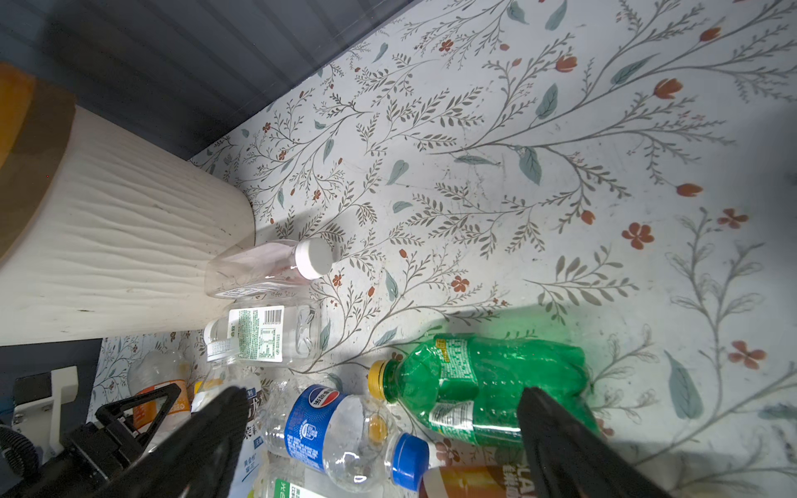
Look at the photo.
By how much, and which way, is the green bottle off to the side of the gripper? In inches, please.
right: 2.8
Still short of the green bottle after the jaws advance 2 in straight ahead? Write 1 for yes and 0 for no.
1
